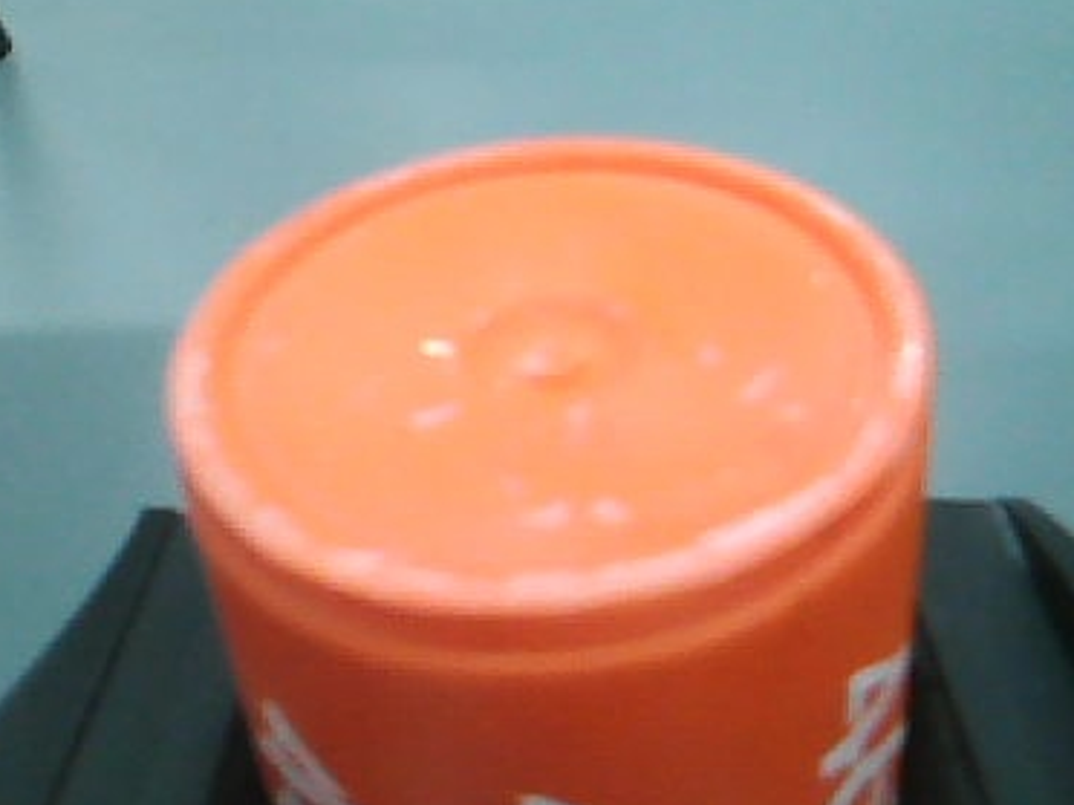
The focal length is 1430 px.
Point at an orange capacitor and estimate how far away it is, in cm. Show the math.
Location: (555, 523)
Edges: (197, 545), (922, 545)
Apparent size = 922 - 197 = 725 px
Real size ≈ 4.9 cm
Depth = focal length · real size / apparent size = 1430 · 4.9 / 725 = 9.7 cm
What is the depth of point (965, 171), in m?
1.758
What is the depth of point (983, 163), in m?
1.771
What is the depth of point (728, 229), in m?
0.111
